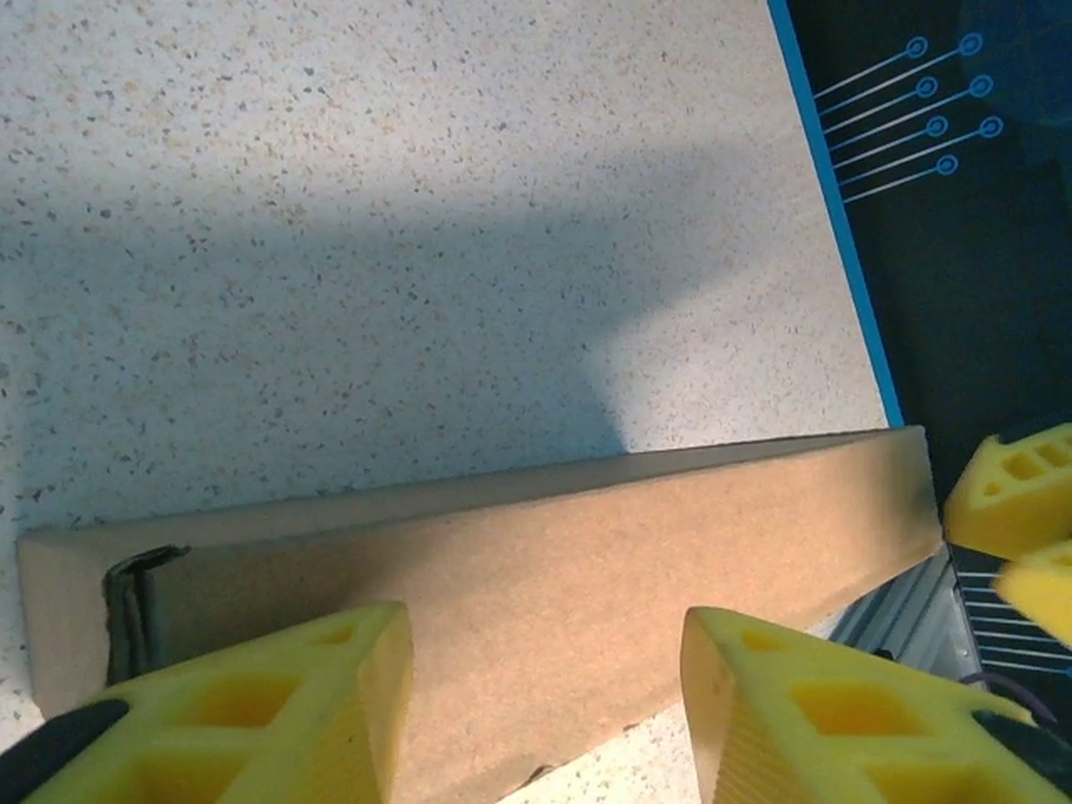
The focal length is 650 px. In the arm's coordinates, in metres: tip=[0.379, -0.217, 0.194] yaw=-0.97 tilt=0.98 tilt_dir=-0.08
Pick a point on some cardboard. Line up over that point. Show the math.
Cardboard: at (548, 582)
Going straight down, the gripper lands at: (455, 627)
Error right in the picture ≈ 0.020 m
Error up in the picture ≈ 0.007 m
Picture right, in the arm's axes = (cos(yaw), sin(yaw)) = (cos(-0.97), sin(-0.97)) = (0.565, -0.825)
Picture up, in the arm's axes = (-sin(yaw), cos(yaw)) = (0.825, 0.565)
Move = error right · picture right + error up · picture up = 0.020 · (0.565, -0.825) + 0.007 · (0.825, 0.565) = (0.017, -0.013) m
Target = tip + move = (0.379, -0.217) + (0.017, -0.013) = (0.396, -0.230) m
Length of the move = √(0.017² + (-0.013)²) = 0.021 m
Lined up to begin with (within 0.02 m)? 0.021 ≥ 0.02, so no
